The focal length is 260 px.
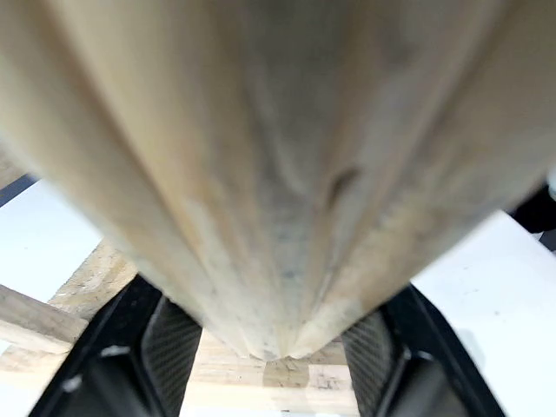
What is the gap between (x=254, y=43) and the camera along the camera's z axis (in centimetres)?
3.5

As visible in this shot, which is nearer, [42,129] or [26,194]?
[42,129]

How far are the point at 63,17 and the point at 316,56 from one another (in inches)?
1.59

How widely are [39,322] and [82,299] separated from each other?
2.66 inches

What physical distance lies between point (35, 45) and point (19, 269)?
36.8 cm

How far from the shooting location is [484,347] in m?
0.149

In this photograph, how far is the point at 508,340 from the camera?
150 millimetres

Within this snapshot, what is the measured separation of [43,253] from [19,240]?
0.075 metres

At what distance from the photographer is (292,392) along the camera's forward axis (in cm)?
12.9

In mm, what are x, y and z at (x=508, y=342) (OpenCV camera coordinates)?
(131, 68, 149)

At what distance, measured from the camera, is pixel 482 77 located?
0.035 metres

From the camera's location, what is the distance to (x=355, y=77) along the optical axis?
1.38 inches

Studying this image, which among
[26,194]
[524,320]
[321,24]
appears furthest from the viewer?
[26,194]

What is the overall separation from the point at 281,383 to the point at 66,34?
0.146 metres

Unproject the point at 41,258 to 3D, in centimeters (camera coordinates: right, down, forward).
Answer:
(-27.7, 4.2, 30.5)

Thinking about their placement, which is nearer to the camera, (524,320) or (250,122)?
(250,122)

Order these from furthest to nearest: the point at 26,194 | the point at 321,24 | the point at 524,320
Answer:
the point at 26,194, the point at 524,320, the point at 321,24

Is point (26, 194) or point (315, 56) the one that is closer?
point (315, 56)

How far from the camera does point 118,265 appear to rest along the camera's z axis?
0.694ft

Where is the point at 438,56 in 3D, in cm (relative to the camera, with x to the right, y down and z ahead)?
(2.1, -2.2, 3.5)

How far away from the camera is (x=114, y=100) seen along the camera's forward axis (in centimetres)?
4.2

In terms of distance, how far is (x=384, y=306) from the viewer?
0.062m
